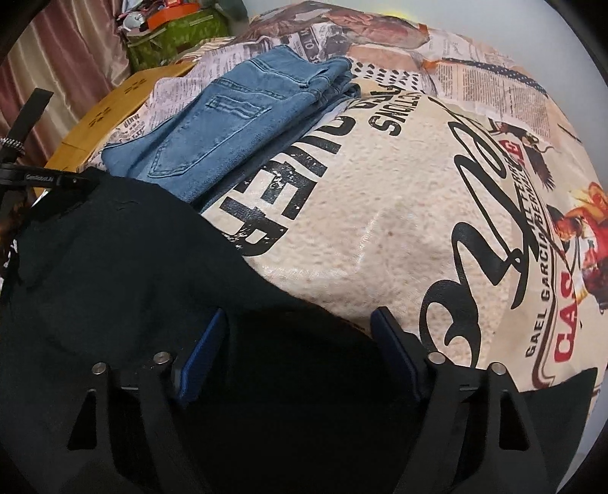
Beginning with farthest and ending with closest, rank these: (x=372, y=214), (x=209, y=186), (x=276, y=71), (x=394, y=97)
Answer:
(x=276, y=71), (x=394, y=97), (x=209, y=186), (x=372, y=214)

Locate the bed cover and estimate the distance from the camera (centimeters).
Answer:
(380, 227), 10.9 centimeters

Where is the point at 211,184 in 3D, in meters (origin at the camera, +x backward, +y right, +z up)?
(-0.156, -0.061, 0.049)

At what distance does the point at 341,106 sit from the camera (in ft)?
0.67

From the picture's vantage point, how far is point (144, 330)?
0.10 metres

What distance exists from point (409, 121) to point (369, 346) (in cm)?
15.1

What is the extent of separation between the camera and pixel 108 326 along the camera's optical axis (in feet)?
0.31

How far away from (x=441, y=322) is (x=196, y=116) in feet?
1.05

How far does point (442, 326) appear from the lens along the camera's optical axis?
0.10 metres

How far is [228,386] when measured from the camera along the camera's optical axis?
88 mm

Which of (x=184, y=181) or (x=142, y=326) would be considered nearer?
(x=142, y=326)

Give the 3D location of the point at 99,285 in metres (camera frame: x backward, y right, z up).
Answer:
(-0.111, -0.127, -0.022)

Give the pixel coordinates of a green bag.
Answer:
(178, 34)

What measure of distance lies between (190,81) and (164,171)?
21.4 cm

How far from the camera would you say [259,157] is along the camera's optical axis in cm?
17.5

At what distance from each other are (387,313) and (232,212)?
0.309ft

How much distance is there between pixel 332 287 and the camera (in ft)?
0.34

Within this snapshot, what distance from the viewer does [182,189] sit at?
0.15 metres

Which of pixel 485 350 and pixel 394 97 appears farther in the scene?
pixel 394 97
